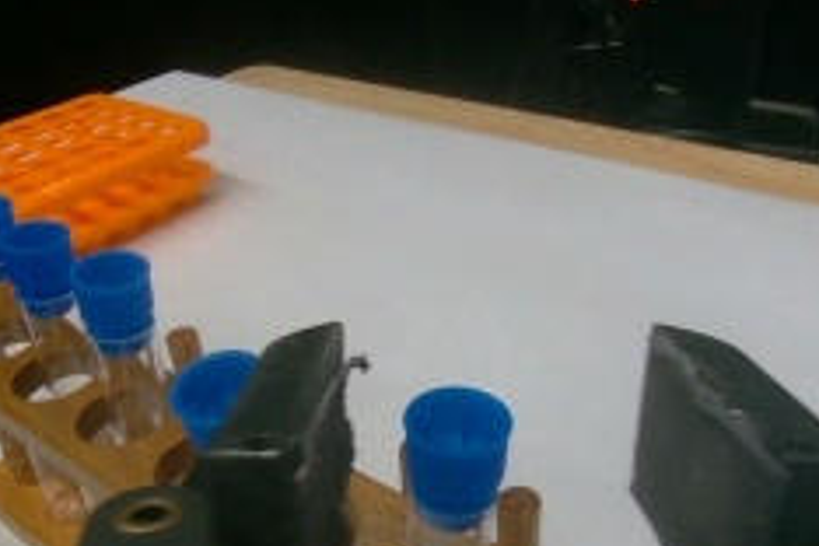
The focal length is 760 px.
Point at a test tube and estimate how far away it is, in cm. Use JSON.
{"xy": [113, 271], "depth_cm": 16.2}
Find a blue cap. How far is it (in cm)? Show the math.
Position in the image: (460, 421)
Opposite edges: (456, 390), (456, 530)
Size in pixels = 530 - 390 = 140 px
Real size ≈ 2.2 cm
Distance = focal length * real size / size in pixels = 760 * 2.2 / 140 = 11.9 cm
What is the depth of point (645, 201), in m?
0.437
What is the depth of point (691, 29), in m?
1.928
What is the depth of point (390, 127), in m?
0.554
